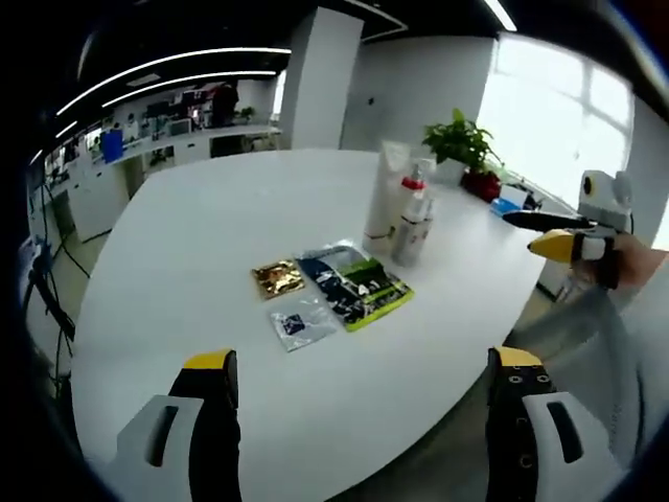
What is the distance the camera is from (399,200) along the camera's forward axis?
335 millimetres

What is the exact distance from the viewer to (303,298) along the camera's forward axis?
27.3 cm

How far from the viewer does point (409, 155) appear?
304 mm

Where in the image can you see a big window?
(554, 114)

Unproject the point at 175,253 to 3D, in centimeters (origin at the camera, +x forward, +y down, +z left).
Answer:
(28.5, -0.7, 31.1)

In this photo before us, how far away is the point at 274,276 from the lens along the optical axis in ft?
0.97

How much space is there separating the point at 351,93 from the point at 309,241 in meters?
3.58

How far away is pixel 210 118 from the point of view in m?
2.58

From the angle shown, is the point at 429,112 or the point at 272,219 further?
the point at 429,112

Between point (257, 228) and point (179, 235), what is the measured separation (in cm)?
16.7

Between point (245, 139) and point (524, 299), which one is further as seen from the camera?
point (245, 139)

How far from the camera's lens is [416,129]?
2395 mm

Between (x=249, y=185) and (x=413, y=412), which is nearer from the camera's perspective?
(x=413, y=412)

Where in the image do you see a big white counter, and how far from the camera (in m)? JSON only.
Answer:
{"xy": [209, 251], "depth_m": 0.309}

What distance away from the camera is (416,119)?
2339 mm

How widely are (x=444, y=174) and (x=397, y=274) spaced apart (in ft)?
2.67

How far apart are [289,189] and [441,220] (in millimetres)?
422

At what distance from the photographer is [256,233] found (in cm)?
37.0

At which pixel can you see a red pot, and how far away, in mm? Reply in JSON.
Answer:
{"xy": [481, 185], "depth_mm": 911}

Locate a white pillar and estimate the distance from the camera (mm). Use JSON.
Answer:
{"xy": [319, 77], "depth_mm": 1985}

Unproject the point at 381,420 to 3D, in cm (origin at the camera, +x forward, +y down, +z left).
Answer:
(16.4, 15.1, -2.3)
